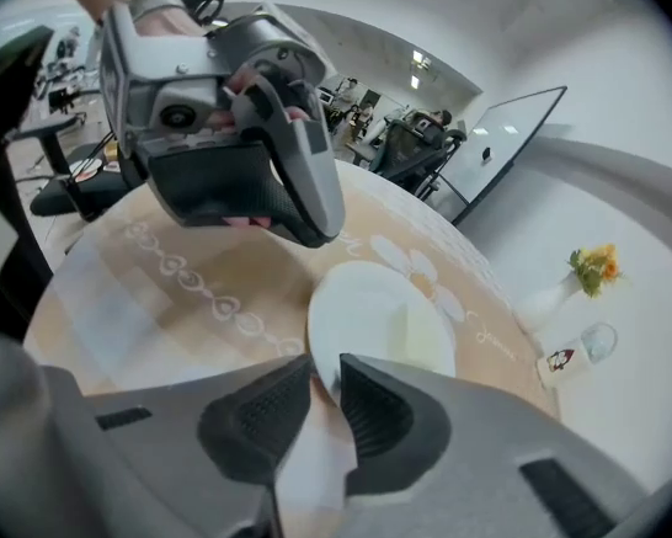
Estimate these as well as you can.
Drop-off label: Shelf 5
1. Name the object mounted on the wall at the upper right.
A whiteboard
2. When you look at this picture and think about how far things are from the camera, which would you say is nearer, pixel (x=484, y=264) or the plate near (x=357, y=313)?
The plate near (x=357, y=313).
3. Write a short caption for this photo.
Grippers over a round table
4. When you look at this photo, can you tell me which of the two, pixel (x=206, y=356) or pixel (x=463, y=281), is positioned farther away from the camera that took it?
Pixel (x=463, y=281).
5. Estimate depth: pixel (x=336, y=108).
325.6 centimeters.
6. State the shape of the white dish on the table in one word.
Round
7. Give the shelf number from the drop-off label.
Shelf 5
